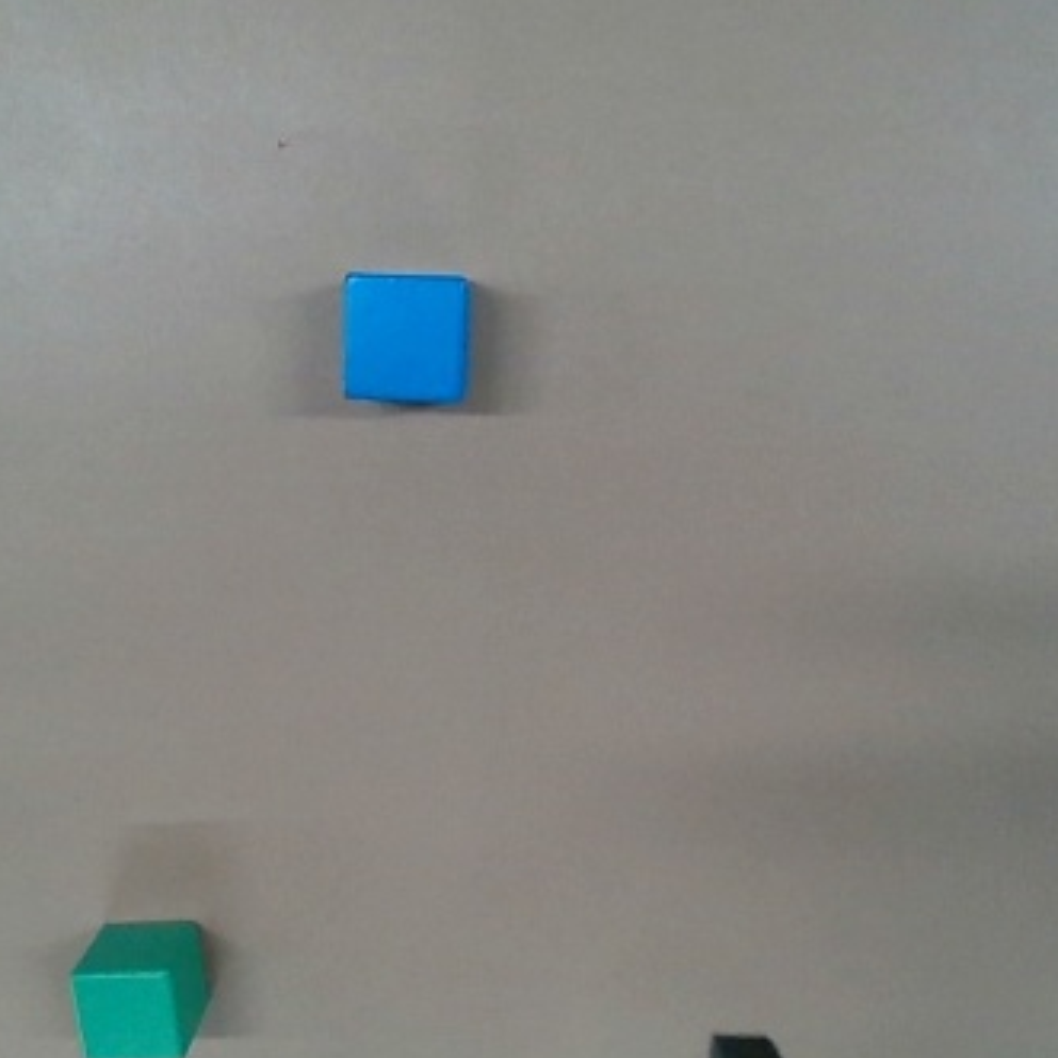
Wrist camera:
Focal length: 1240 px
width across the blue block at pixel [407, 321] - 50 millimeters
